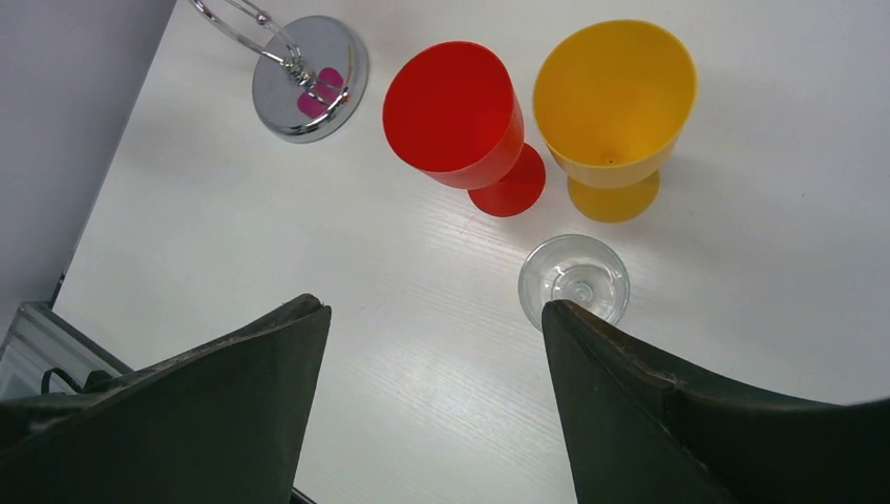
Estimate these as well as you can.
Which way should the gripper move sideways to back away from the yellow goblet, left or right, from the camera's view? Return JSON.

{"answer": "left"}

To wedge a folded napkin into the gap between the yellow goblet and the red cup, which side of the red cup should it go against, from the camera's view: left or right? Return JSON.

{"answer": "right"}

